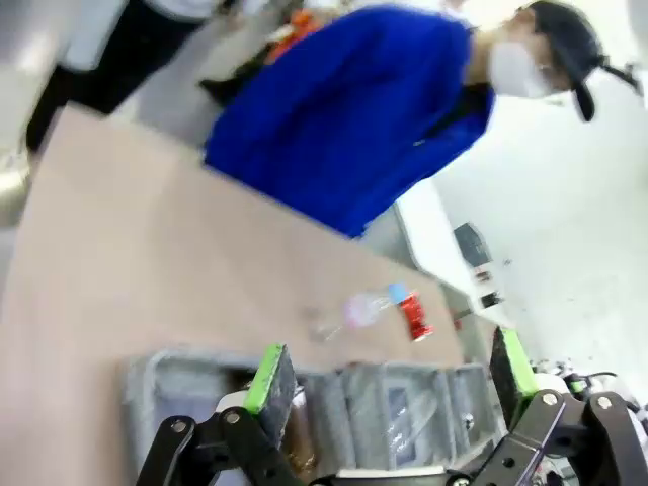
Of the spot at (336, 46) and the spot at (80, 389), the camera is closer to the spot at (80, 389).
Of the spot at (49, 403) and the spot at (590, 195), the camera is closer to the spot at (49, 403).
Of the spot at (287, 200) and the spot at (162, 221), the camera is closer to the spot at (162, 221).
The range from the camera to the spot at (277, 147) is 24.9 inches.
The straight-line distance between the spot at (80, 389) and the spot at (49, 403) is 1.5 inches.
